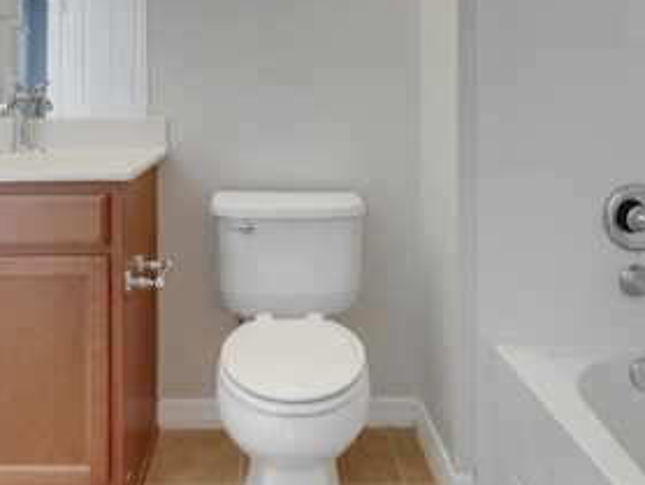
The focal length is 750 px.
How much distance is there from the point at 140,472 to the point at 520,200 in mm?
1225

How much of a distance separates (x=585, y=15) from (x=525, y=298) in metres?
0.73

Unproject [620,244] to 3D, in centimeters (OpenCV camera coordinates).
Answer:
(74, -1, 195)

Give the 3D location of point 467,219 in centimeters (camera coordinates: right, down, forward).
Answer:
(36, -7, 191)

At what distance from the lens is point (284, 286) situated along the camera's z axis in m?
2.12

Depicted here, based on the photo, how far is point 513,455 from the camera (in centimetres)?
191

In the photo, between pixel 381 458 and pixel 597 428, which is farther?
pixel 381 458

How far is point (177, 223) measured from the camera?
2351 mm

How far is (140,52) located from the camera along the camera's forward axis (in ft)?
7.33

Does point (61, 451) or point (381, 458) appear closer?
point (61, 451)

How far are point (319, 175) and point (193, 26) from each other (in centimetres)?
61

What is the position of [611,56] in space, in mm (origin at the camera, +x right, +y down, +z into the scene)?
(723, -472, 1873)

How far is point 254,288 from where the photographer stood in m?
2.12

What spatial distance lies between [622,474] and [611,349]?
2.01 ft

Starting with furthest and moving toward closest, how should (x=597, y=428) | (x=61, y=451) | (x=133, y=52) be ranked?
(x=133, y=52) → (x=61, y=451) → (x=597, y=428)

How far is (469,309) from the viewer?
1.95 metres

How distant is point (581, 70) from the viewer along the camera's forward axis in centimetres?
187

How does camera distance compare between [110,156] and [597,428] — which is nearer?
[597,428]

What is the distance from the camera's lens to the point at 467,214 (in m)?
1.91

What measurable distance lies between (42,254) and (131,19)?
34.3 inches

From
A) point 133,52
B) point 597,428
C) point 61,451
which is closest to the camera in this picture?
point 597,428

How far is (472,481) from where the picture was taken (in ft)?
6.60

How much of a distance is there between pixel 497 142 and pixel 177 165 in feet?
3.27
